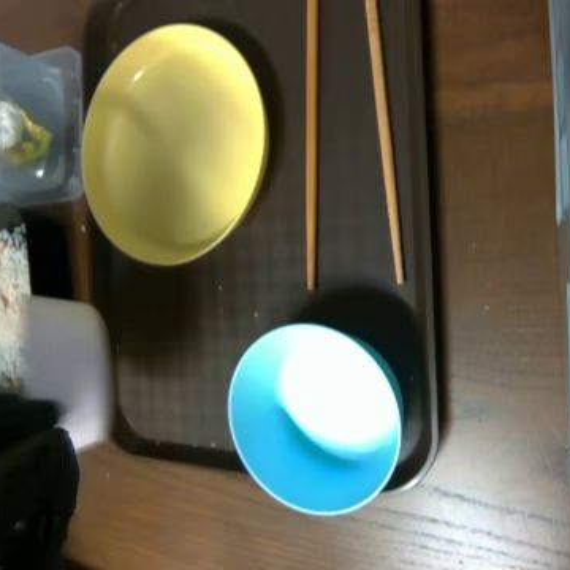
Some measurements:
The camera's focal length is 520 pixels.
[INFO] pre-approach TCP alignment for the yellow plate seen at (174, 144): 0.119m to the left, then 0.001m up.
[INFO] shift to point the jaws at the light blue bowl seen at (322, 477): 0.000m to the right, then 0.194m down.
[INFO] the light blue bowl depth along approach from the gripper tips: 0.191m.
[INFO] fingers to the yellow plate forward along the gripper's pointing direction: 0.348m.
